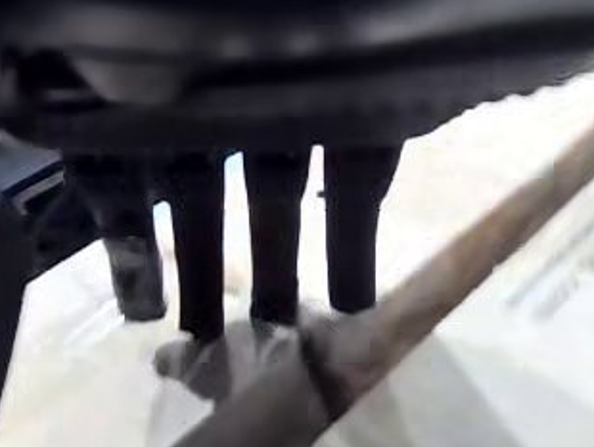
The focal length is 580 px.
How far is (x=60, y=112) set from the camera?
6.2 cm

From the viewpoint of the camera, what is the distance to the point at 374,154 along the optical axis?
4.57 inches

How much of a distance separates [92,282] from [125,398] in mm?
74

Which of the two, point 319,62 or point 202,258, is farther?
point 202,258

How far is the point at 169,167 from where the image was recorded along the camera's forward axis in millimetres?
113

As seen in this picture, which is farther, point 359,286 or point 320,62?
point 359,286

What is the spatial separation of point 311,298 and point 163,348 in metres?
0.047

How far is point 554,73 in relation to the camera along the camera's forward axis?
0.070m

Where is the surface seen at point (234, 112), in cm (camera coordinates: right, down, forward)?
(-0.7, -1.2, 6.4)

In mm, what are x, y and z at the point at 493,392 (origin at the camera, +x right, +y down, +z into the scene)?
(45, 39, 141)

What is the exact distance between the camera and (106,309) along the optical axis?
17.8 cm

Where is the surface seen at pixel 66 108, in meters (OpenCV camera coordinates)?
(-0.025, -0.013, 0.062)

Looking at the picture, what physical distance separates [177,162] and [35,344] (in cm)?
9.8

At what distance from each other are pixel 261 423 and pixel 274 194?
63 mm

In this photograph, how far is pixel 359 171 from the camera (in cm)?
11.9

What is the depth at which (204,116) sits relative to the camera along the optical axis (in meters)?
0.064

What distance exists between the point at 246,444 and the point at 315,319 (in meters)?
0.039

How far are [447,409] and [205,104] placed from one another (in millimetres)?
105

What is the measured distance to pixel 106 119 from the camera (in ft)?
0.209

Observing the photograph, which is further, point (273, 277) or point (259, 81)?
point (273, 277)

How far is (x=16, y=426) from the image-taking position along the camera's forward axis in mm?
141
